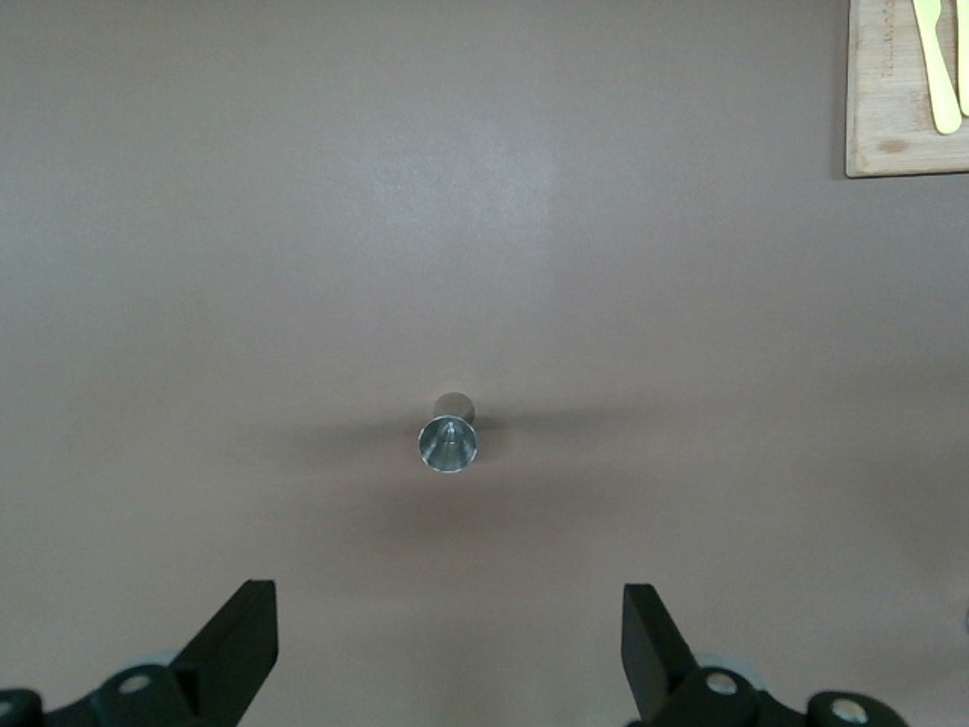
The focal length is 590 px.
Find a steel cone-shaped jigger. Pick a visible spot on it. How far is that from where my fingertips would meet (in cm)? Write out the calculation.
Where the fingertips would meet: at (452, 592), depth: about 16.4 cm
Steel cone-shaped jigger: at (448, 439), depth: about 48.1 cm
Ahead = object depth - fingertip depth = 48.1 - 16.4 = 31.7 cm
Right of the fingertips: about -2.3 cm
Down from the fingertips: about -0.5 cm
Distance = sqrt(ahead^2 + right^2 + down^2) = sqrt(31.7^2 + (-2.3)^2 + (-0.5)^2) = 31.8 cm
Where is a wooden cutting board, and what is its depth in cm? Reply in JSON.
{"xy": [894, 137], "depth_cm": 53.3}
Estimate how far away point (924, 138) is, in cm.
53.4
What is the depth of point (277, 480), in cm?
59.7
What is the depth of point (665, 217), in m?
0.560
